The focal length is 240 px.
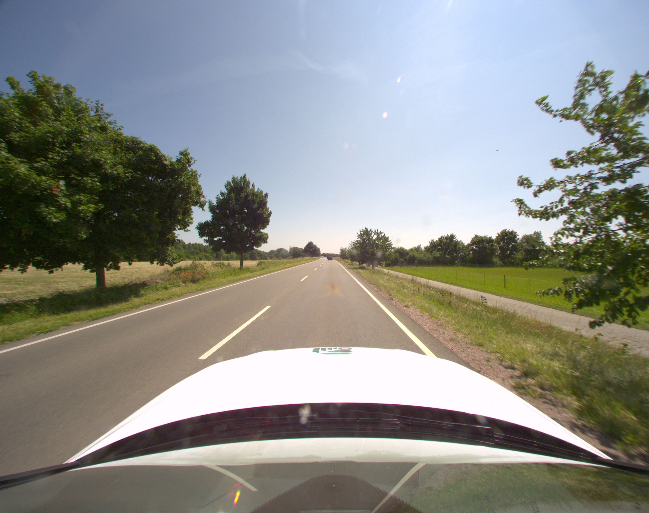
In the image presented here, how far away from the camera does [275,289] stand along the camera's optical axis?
1136cm

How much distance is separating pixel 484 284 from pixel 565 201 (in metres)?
21.6

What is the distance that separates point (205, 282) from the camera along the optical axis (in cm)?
1386

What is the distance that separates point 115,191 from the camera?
8.41m

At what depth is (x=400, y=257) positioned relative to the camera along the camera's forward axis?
2218 inches

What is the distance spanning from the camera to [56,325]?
5.54m

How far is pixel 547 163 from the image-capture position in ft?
9.82

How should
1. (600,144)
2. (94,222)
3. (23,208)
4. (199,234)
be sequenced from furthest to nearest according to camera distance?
(199,234), (94,222), (23,208), (600,144)

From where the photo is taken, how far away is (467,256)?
55984 mm

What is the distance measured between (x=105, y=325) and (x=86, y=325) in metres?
0.40

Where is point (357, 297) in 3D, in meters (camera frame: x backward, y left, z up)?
(-8.97, -1.06, -1.53)

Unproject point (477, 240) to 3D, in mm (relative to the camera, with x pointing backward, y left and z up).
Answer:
(-54398, -33139, 3318)

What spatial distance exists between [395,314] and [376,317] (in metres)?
0.57

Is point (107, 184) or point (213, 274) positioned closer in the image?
point (107, 184)

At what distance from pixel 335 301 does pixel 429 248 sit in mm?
55558

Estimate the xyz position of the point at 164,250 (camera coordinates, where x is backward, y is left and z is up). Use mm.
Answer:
(-11069, 7512, 193)

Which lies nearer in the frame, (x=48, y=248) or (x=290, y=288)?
(x=48, y=248)

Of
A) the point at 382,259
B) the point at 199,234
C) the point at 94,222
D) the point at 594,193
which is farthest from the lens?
the point at 382,259

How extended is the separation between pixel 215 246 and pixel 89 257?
1494cm

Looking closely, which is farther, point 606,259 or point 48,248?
point 48,248

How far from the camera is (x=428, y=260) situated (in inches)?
2121

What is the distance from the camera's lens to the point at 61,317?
6.33 m

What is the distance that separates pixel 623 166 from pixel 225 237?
943 inches
